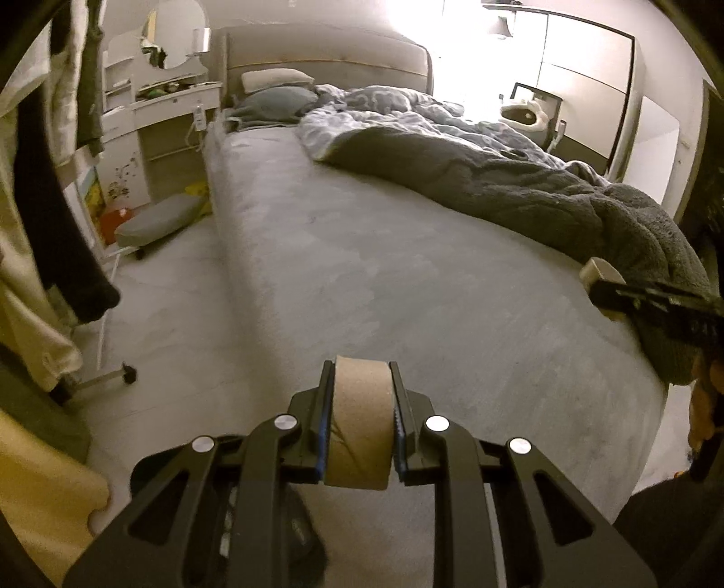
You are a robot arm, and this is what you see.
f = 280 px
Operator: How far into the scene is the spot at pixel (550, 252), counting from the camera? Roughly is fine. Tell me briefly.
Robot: That's 14 inches.
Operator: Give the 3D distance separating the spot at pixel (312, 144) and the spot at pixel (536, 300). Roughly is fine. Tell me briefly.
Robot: I'd say 23 inches.
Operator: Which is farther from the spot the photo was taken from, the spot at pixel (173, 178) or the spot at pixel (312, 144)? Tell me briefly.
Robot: The spot at pixel (173, 178) is further away.
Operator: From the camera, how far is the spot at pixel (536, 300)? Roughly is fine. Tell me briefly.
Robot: Roughly 11 inches from the viewpoint.
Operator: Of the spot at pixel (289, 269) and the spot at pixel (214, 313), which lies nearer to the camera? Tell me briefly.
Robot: The spot at pixel (289, 269) is in front.
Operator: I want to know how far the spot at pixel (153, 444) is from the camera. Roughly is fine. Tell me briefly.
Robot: I'd say 18 inches.
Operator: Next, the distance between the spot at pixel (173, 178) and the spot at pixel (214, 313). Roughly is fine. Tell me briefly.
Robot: Around 45 inches.
